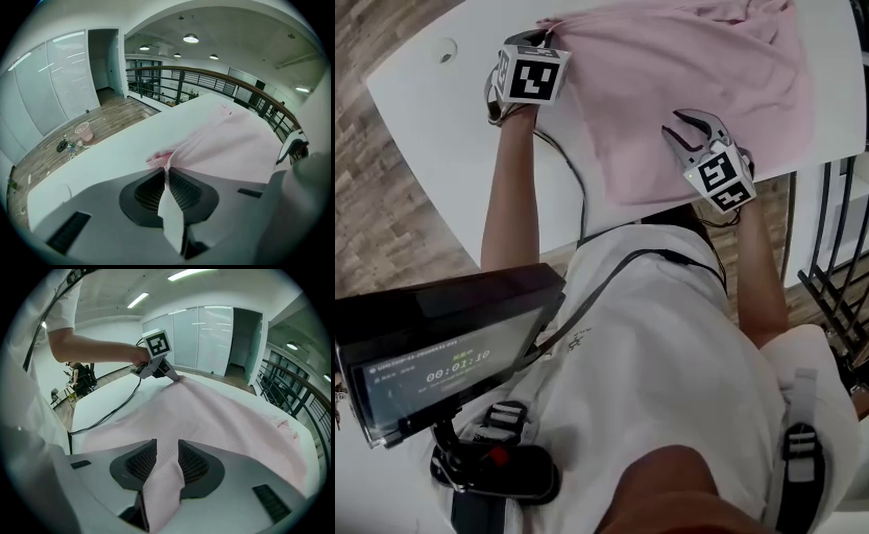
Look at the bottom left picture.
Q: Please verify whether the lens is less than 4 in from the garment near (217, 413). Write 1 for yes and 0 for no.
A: 0
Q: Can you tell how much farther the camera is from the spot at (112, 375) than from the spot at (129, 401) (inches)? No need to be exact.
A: 119 in
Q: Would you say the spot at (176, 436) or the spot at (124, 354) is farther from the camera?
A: the spot at (124, 354)
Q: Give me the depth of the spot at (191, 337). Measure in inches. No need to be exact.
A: 91 in
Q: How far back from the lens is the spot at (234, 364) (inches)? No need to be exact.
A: 148 in
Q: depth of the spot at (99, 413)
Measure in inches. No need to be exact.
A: 10 in
